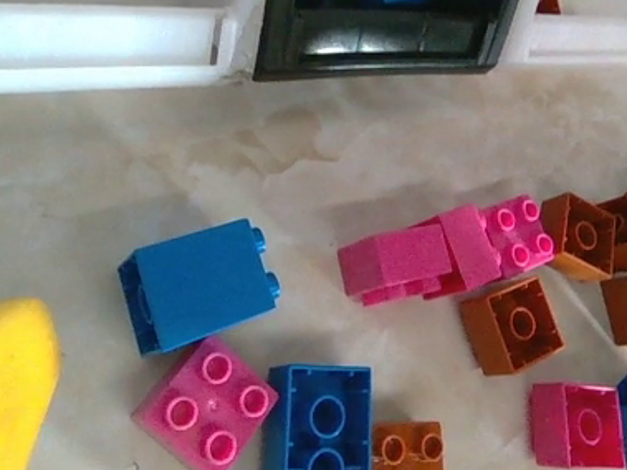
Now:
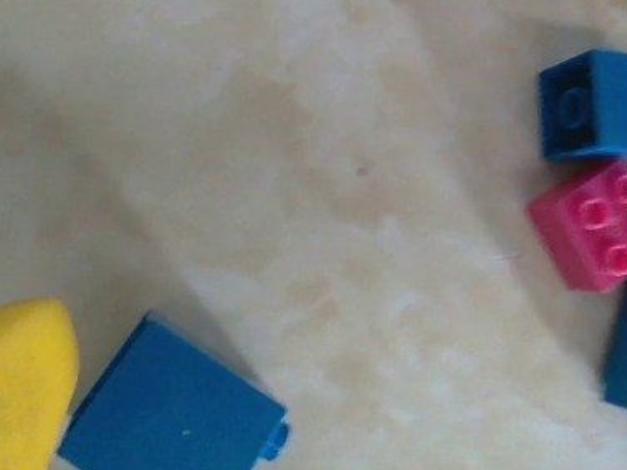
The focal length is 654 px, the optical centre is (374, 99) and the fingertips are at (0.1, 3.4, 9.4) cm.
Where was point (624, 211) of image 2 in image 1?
[220, 390]
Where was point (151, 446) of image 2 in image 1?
out of view
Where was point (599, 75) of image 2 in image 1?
[145, 274]
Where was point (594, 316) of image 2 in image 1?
out of view
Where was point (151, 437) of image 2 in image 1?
out of view
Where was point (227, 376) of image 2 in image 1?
out of view
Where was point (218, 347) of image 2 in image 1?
out of view
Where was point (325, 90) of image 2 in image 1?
out of view
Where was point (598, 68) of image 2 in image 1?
[142, 268]
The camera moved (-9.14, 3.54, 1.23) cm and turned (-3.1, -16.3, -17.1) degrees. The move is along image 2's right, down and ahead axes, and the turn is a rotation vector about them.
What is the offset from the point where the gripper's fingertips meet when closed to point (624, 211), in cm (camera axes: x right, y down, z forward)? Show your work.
In image 1: (220, 390)
Lens distortion: small
Corrected for the turn = (220, 390) rotated by (3.1, 16.3, 17.1) degrees = (339, 310)
Disparity in x = 339 - 624 = -285 px
Pixels from centre = 339 - 374 = -35 px
Depth = (focal length * move right - pixels from centre * move ahead) / disparity = (654 * (-9.14) - (-35) * 1.23) / (-285) = (-5977.56 - (-43.05)) / (-285) = -5934.51 / (-285) = 20.8 cm
Right of the camera = (x - centre x) * depth / focal length = (624 - 374) * 20.8 / 654 = 8.0 cm
Down from the camera = (y - centre y) * depth / focal length = (211 - 99) * 20.8 / 654 = 3.6 cm
From the fingertips = (right, down, depth) - fingertips = (8.0, 3.6, 20.8) - (0.1, 3.4, 9.4) = (7.9, 0.2, 11.4) cm
Between the fingers? no
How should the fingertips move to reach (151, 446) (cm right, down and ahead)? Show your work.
In image 1: out of view, so can't triangulate
Depth by eye ~ 13.9 cm
Right of the camera = (x - centre x) * depth / focal length = (151 - 374) * 13.9 / 654 = -4.7 cm
Down from the camera = (y - centre y) * depth / focal length = (446 - 99) * 13.9 / 654 = 7.4 cm
From the fingertips = (right, down, depth) - fingertips = (-4.7, 7.4, 13.9) - (0.1, 3.4, 9.4) = (-4.8, 4.0, 4.5) cm
Between the fingers? no
